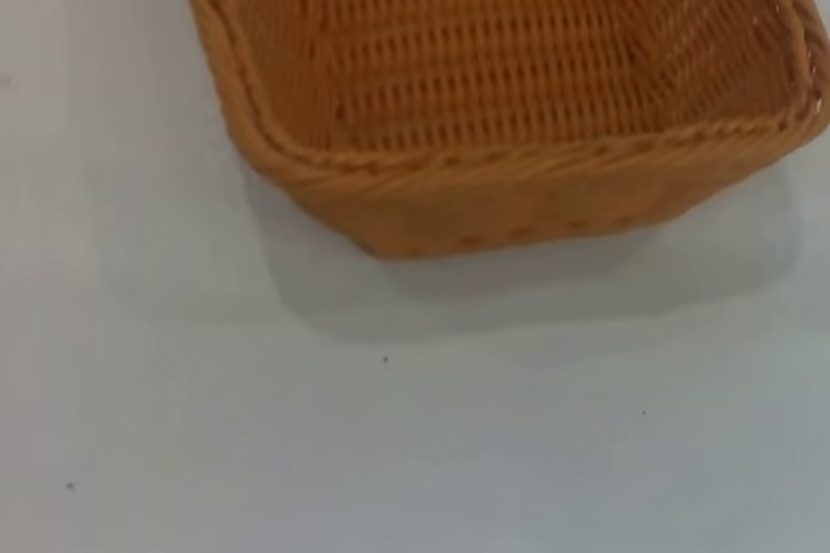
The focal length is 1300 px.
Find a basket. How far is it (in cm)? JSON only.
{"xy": [505, 16], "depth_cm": 52.4}
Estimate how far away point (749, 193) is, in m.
0.51
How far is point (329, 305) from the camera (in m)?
0.46
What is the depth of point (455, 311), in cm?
46.9
